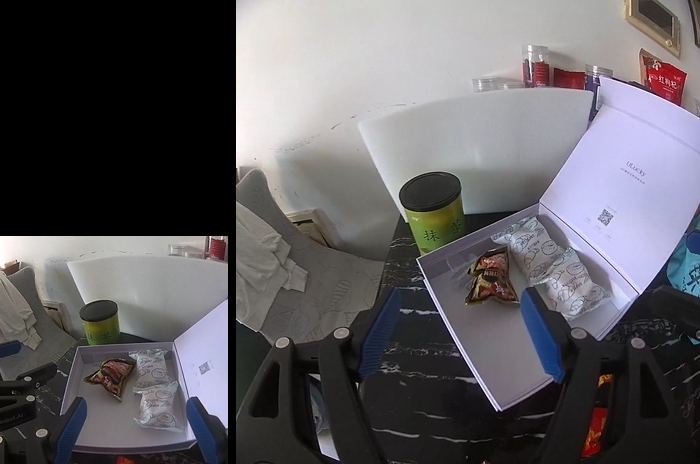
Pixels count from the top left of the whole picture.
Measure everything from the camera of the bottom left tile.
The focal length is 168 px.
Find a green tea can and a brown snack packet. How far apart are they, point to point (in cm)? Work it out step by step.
Green tea can: pixel (99, 322), depth ~ 33.6 cm
Brown snack packet: pixel (112, 377), depth ~ 32.6 cm
Offset in the image plane ~ 11.6 cm
Depth offset = 33.6 - 32.6 = 1.0 cm
Straight-line distance = sqrt(offset in the image plane**2 + depth offset**2) = sqrt(11.6**2 + 1.0**2) = 11.6 cm
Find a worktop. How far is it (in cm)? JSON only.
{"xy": [50, 410], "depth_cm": 31.8}
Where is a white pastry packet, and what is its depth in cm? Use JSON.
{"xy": [155, 391], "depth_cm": 29.6}
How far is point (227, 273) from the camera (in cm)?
24.9
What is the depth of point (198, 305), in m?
0.323
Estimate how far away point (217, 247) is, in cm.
33.3
